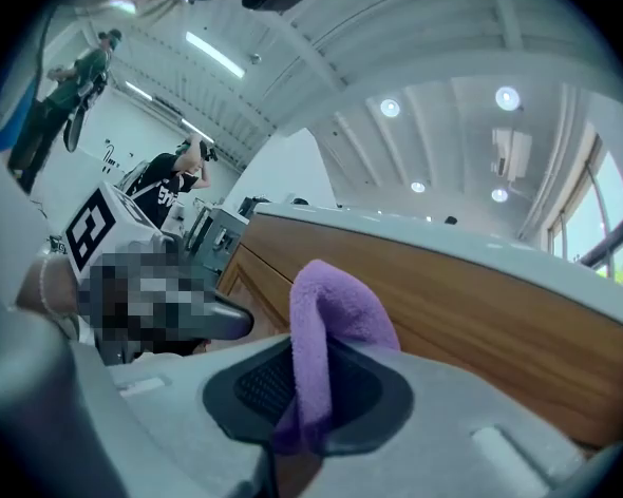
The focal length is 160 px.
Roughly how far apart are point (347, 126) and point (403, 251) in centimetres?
700.9

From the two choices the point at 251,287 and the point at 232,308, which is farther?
the point at 251,287

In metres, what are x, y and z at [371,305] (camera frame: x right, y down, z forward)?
(0.036, 0.034, 0.090)

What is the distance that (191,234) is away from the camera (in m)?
2.199

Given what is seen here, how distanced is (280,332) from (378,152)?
7.481 meters

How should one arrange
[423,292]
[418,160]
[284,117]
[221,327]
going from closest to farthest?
[423,292] → [221,327] → [284,117] → [418,160]

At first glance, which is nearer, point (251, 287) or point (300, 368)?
point (300, 368)

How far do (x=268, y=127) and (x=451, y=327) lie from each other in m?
4.016

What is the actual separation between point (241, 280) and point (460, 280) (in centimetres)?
29.2

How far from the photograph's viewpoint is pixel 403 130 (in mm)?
4243

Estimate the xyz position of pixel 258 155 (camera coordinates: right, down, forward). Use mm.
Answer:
(-1004, -1763, 2699)

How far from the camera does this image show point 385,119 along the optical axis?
13.892ft

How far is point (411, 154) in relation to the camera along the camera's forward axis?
500.8 centimetres

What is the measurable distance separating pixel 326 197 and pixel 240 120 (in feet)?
10.350

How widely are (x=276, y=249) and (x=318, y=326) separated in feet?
0.518

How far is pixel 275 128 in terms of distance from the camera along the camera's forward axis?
9.755 ft

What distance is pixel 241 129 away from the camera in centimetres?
342.9

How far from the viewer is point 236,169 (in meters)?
4.898

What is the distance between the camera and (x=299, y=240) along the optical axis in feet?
0.639

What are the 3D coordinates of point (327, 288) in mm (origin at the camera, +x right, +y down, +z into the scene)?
(9, 22, 87)

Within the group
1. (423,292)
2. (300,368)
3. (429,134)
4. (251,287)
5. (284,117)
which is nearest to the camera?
(300,368)

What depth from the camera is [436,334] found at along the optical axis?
0.236 ft

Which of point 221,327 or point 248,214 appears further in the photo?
point 248,214
